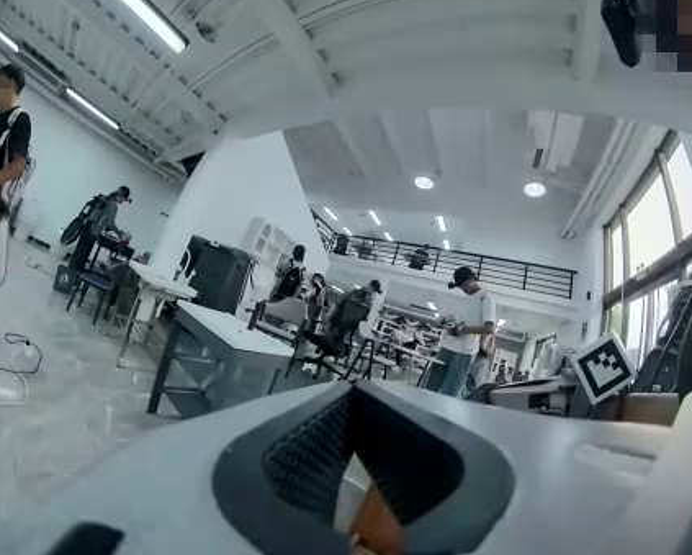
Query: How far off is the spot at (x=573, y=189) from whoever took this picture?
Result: 429 cm, roughly.
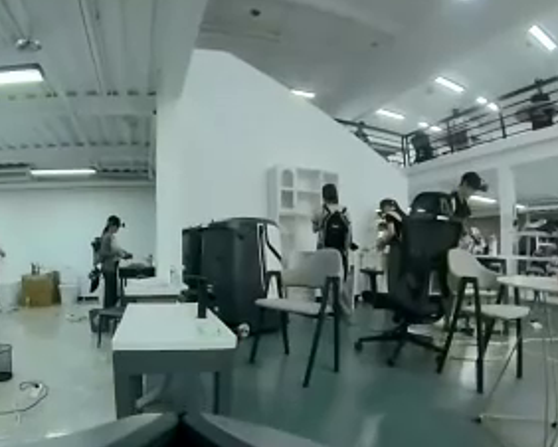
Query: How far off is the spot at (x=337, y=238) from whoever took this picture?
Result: 320 cm, roughly.
